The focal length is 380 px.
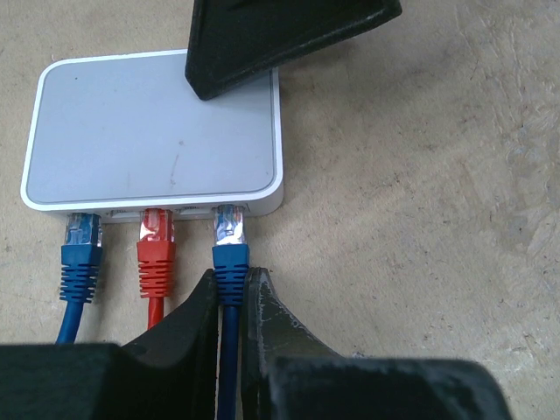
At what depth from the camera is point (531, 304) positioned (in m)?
0.148

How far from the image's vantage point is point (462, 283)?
150mm

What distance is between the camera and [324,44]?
0.386 feet

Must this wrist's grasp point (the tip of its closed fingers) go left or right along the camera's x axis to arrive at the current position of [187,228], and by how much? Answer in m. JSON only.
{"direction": "left", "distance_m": 0.023}

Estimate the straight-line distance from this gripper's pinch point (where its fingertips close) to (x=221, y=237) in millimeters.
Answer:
18

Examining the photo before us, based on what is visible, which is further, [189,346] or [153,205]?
[153,205]

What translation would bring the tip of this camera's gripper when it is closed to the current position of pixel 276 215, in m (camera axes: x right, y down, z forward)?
(0.015, -0.023, 0.012)

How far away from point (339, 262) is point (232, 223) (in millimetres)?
47

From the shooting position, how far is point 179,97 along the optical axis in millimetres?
148

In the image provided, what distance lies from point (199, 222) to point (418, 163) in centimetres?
9.8

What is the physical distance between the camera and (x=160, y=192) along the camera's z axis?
138 millimetres

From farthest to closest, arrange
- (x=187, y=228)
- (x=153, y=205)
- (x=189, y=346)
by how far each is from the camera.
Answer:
(x=187, y=228) → (x=153, y=205) → (x=189, y=346)

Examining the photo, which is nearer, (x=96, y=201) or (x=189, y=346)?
(x=189, y=346)

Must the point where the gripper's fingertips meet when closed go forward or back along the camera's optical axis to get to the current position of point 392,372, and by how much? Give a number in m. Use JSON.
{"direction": "back", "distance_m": 0.113}

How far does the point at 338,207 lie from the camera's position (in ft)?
0.525

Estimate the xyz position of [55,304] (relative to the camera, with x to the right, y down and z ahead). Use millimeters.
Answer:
(-95, 40, 152)

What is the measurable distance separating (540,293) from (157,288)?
14.7 centimetres

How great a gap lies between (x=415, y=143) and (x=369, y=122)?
0.021m

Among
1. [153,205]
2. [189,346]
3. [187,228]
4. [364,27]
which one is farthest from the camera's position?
[187,228]

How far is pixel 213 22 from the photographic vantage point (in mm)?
124

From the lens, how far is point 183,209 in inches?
5.78

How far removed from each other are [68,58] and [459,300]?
21.3cm

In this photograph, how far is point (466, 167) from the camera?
0.163 m

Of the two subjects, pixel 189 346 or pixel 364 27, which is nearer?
pixel 189 346

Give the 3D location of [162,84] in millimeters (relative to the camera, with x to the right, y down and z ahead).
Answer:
(-48, -51, 150)

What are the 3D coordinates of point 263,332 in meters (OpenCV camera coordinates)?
(-0.004, 0.029, 0.087)

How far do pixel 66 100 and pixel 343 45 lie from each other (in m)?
0.127
